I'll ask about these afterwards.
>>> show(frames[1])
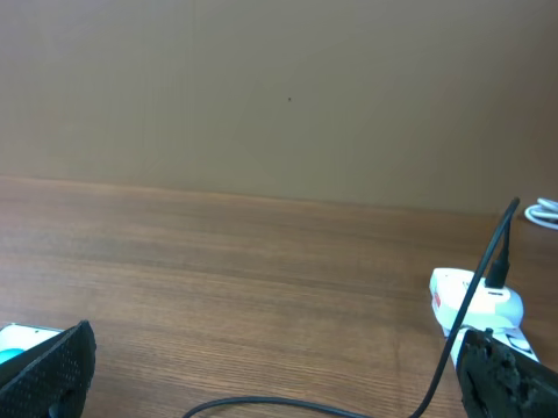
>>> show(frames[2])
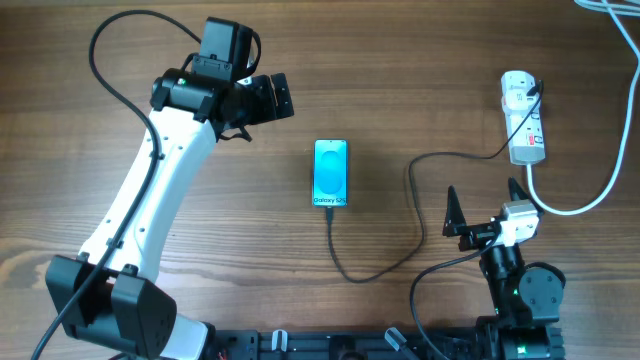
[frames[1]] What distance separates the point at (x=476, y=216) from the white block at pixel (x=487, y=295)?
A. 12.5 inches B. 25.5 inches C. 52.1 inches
A
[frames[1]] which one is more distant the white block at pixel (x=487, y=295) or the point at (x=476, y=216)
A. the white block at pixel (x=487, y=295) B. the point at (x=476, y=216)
B
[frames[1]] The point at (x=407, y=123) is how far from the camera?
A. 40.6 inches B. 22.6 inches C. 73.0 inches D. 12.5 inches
B
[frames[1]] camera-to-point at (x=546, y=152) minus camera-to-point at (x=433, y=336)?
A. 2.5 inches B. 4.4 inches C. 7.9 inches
C
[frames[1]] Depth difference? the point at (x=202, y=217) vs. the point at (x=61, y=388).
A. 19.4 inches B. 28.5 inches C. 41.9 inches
A
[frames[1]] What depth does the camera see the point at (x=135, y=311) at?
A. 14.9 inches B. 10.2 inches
A
